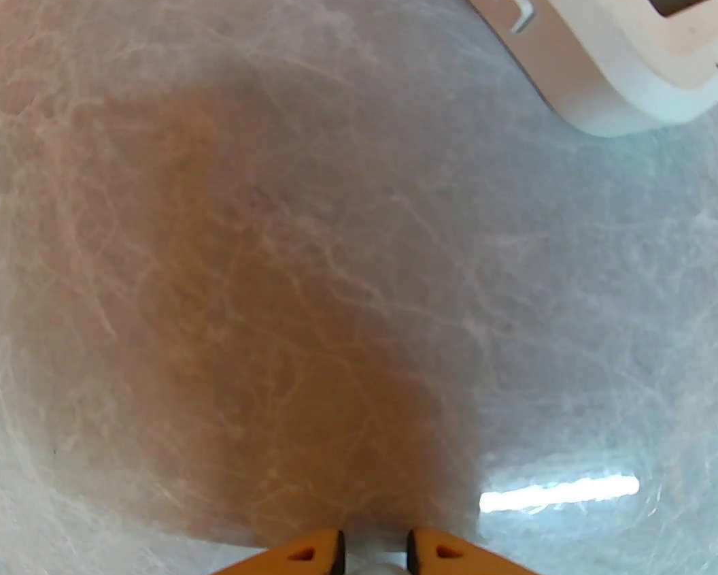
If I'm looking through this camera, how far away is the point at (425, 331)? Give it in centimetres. About 8.4 cm.
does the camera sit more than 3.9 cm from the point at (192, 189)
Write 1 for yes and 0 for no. 1
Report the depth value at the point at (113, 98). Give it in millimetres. About 77 mm.
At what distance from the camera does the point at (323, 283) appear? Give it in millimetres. About 83 mm.
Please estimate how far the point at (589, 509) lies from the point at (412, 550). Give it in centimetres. About 4.8 cm.
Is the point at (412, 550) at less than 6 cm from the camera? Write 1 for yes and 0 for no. 0
